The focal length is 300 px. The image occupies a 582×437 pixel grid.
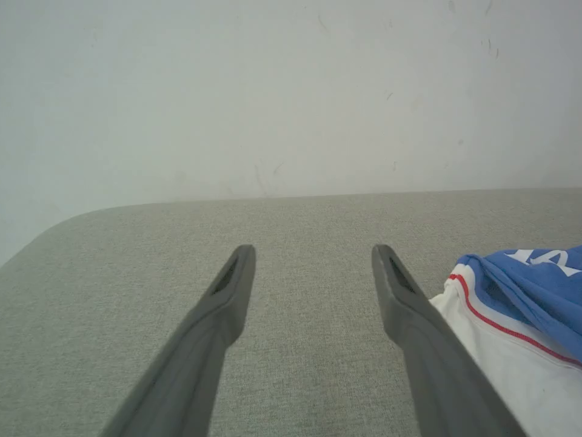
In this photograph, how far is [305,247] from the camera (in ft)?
1.051

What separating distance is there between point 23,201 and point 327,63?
0.628m

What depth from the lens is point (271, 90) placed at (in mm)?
509

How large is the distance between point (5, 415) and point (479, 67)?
0.704m

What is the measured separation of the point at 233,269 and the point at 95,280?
27.8cm

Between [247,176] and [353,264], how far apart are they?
36.1 centimetres

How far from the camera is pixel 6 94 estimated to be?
0.508 m

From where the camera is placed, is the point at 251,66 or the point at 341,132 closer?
the point at 251,66

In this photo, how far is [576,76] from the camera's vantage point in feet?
1.591

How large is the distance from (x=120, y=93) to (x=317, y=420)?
1.803 ft

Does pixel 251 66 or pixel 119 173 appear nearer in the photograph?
pixel 251 66

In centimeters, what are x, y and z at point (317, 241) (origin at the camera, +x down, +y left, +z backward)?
(2.6, -2.9, -33.0)

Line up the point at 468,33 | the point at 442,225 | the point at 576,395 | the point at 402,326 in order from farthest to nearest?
the point at 468,33 > the point at 442,225 > the point at 576,395 > the point at 402,326

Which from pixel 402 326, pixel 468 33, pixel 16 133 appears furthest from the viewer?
pixel 16 133

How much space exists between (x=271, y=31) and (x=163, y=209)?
0.315 meters

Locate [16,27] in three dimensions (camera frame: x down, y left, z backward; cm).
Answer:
(-28.3, 40.9, -45.6)

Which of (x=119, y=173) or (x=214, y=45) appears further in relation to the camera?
(x=119, y=173)

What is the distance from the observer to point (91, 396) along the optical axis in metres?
0.207

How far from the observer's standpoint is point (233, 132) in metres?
0.548

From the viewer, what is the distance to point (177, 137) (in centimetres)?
55.2

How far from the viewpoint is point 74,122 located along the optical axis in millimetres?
536

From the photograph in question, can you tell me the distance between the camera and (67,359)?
9.18 inches

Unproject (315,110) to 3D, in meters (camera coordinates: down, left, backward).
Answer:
(-0.191, -0.043, -0.527)
